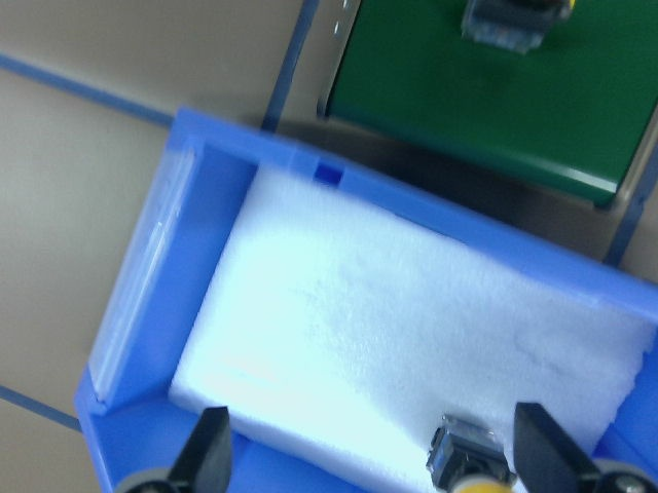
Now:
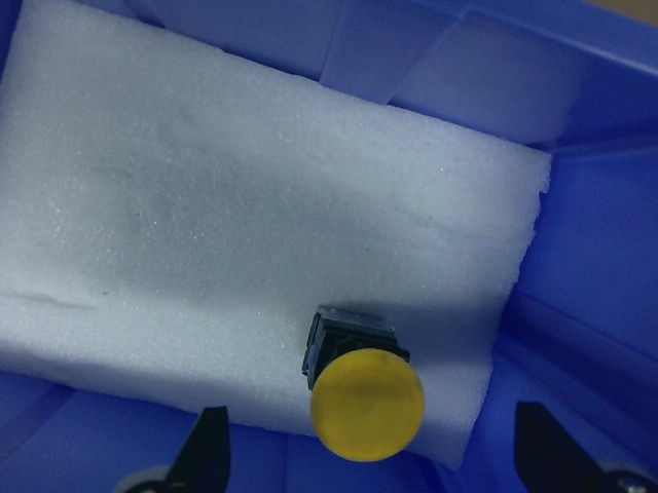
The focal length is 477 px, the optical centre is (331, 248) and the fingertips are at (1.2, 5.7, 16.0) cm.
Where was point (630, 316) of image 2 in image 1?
out of view
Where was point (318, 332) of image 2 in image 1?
[444, 441]
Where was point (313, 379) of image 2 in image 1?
[439, 480]
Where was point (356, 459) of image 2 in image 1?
out of view
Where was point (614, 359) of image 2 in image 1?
out of view
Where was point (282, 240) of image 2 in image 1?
[421, 360]
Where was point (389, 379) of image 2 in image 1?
out of view
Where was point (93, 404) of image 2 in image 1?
[263, 453]
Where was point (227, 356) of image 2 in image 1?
[368, 438]
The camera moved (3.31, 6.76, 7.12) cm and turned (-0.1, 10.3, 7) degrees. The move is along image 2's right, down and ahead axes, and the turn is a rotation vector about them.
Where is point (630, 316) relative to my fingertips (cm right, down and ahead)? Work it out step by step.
Same point in image 1: out of view, so can't triangulate
Estimated depth ~ 16.7 cm
Right of the camera = (x - centre x) * depth / focal length = (630 - 331) * 16.7 / 477 = 10.5 cm
Down from the camera = (y - centre y) * depth / focal length = (316 - 248) * 16.7 / 477 = 2.4 cm
Offset = (right, down, depth) - fingertips = (10.5, 2.4, 16.7) - (1.2, 5.7, 16.0) = (9.3, -3.3, 0.7) cm
Between the fingers? no
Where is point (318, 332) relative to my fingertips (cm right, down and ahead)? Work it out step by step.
Same point in image 1: (444, 441)
Lens distortion: small
Corrected for the turn = (444, 441) rotated by (0.1, -10.3, -7) degrees = (378, 425)
Parallax in y = 425 - 332 = 93 px
Pixels from centre = 425 - 248 = 177 px
Depth = (focal length * move down - pixels from centre * move ahead) / parallax = (477 * 6.76 - 177 * 7.12) / 93 = (3224.52 - 1260.24) / 93 = 1964.28 / 93 = 21.1 cm
Right of the camera = (x - centre x) * depth / focal length = (318 - 331) * 21.1 / 477 = -0.6 cm
Down from the camera = (y - centre y) * depth / focal length = (332 - 248) * 21.1 / 477 = 3.7 cm
Offset = (right, down, depth) - fingertips = (-0.6, 3.7, 21.1) - (1.2, 5.7, 16.0) = (-1.8, -2.0, 5.1) cm
Between the fingers? no
